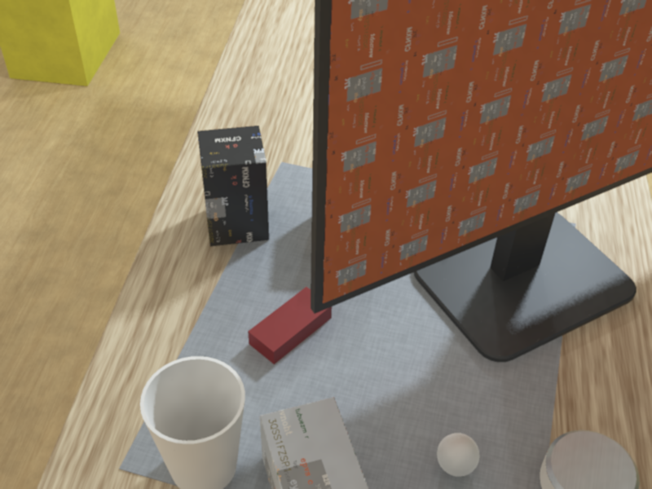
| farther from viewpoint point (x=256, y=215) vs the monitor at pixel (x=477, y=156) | Point (x=256, y=215) |
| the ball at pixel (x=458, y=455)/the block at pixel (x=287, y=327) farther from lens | The block |
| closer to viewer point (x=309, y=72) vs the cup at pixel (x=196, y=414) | The cup at pixel (x=196, y=414) |
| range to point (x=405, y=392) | 85.2 centimeters |
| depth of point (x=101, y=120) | 218.0 centimeters |
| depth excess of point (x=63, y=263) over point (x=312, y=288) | 104.7 centimeters |
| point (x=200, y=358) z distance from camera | 73.8 centimeters |
